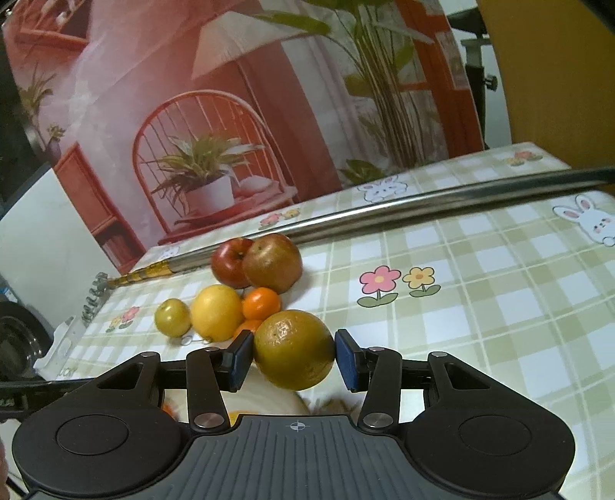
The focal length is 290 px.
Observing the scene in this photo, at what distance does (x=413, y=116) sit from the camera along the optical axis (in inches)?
21.46

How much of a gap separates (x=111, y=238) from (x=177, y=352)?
2.532 ft

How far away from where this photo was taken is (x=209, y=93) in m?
0.561

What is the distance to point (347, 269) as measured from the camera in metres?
0.307

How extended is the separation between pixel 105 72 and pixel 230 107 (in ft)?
1.319

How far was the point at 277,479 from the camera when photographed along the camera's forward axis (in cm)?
4.2

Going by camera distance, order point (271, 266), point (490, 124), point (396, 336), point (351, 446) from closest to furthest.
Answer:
point (351, 446), point (396, 336), point (271, 266), point (490, 124)

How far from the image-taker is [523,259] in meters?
0.206

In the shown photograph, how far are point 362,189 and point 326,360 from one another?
1.281ft

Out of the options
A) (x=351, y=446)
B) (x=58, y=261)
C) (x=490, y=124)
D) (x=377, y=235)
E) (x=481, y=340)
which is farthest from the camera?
(x=58, y=261)

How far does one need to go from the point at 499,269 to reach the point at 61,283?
5.552ft

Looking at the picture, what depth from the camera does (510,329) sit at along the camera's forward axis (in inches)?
6.63

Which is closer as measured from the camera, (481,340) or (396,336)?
(481,340)

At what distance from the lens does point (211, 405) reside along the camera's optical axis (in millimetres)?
64

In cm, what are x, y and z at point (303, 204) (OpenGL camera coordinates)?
(1.4, 11.9, -50.5)

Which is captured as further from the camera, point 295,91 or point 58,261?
point 58,261

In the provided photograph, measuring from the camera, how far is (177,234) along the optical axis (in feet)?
2.703

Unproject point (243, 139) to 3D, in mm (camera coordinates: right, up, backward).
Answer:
(-125, 315, -633)

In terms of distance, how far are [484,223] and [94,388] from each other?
13.51 inches

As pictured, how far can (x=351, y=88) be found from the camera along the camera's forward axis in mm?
533

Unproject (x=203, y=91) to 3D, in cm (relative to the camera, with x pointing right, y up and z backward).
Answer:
(-21.6, 42.1, -55.8)

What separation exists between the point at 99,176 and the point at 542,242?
102.4 cm

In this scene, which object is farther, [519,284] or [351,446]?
[519,284]
